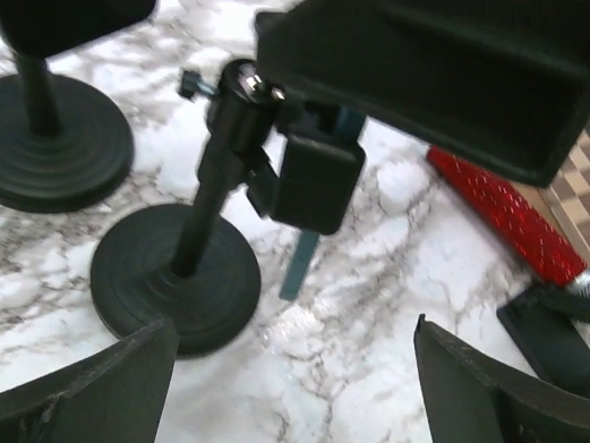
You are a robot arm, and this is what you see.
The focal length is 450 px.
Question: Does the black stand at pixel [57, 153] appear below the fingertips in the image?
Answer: No.

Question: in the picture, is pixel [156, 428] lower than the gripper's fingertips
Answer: Yes.

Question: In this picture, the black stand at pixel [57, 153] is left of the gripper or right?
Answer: From what I can see, left.

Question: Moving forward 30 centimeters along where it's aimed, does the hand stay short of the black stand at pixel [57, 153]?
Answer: No.

